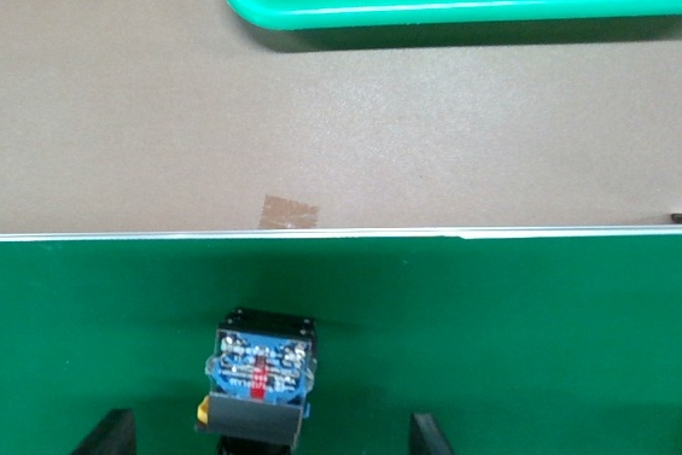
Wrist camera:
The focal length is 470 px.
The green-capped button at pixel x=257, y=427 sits 0.6 inches from the gripper's fingertips.
